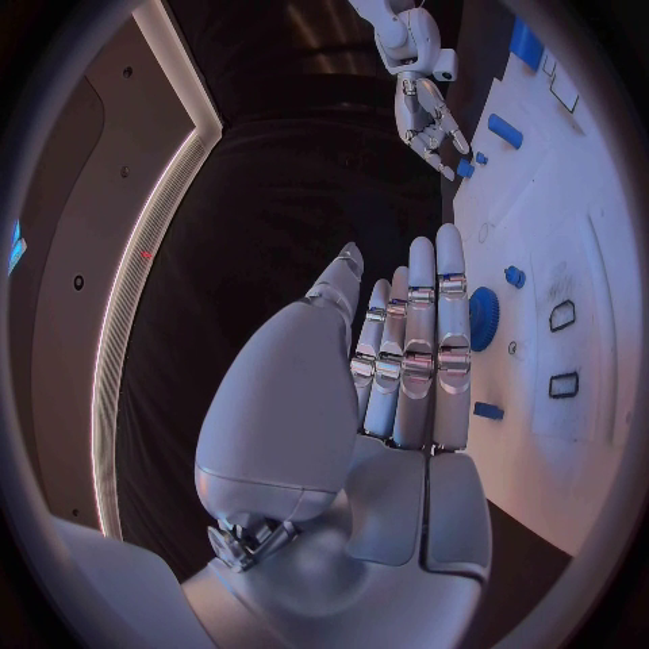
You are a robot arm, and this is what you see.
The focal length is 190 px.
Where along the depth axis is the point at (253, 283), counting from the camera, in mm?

About 693 millimetres from the camera.

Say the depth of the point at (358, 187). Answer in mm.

About 721 millimetres.

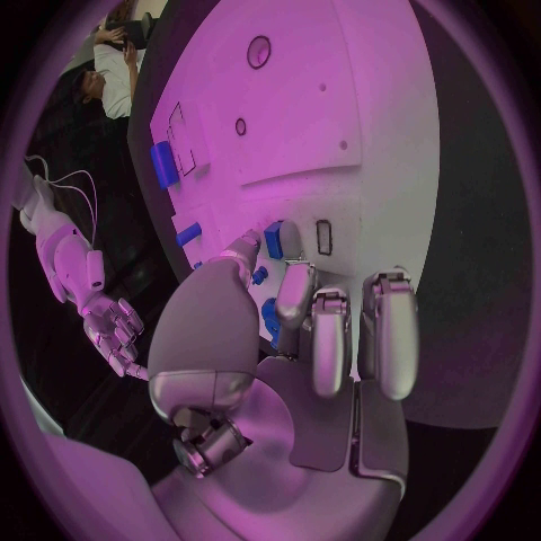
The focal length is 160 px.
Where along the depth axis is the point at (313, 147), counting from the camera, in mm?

About 86 millimetres from the camera.

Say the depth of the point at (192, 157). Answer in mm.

About 139 millimetres.

